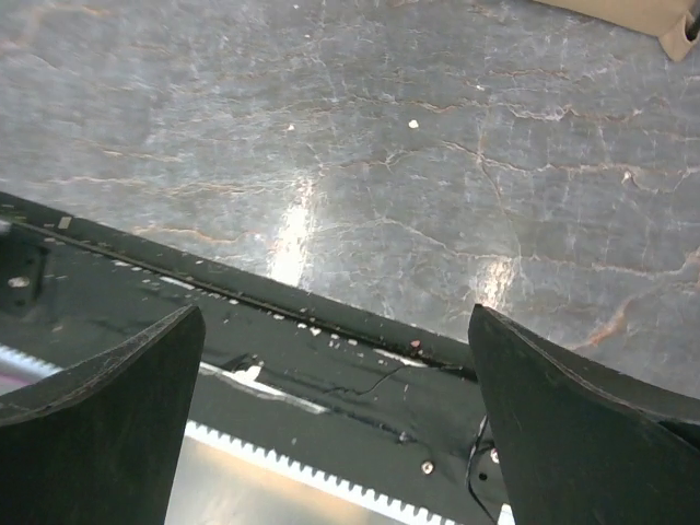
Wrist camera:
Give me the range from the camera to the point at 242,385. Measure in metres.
about 0.396 metres

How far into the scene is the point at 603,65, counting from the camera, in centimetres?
about 33.8 centimetres

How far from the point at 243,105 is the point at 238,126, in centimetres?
about 1.7 centimetres

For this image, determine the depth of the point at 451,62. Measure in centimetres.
about 35.7 centimetres

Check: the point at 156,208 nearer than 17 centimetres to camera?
no

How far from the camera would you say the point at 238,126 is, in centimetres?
about 39.1 centimetres

